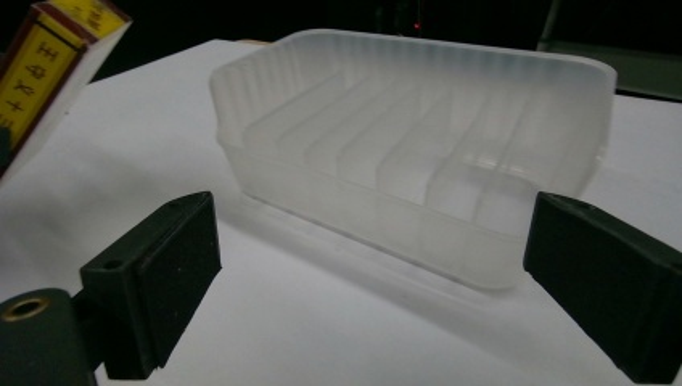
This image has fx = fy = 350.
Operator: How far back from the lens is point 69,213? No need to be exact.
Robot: 275 millimeters
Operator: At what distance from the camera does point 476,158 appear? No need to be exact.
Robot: 288 millimeters
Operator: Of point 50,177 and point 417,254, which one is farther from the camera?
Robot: Point 50,177
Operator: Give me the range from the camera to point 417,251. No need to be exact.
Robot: 201 millimeters
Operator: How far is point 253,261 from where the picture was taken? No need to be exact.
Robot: 226 millimeters
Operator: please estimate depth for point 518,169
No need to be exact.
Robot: 274 millimeters
